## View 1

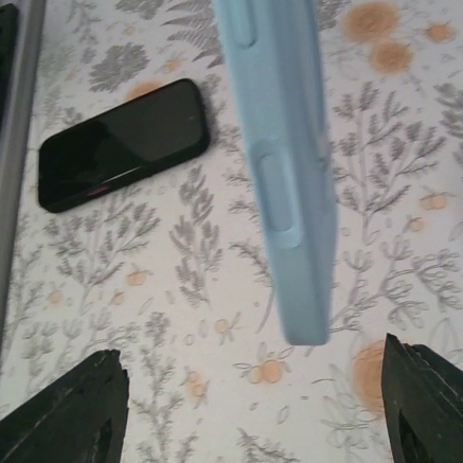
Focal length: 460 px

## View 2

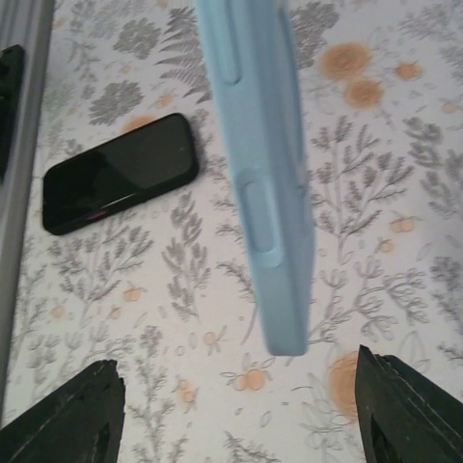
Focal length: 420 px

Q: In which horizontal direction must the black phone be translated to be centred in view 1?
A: right
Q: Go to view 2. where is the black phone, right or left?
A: left
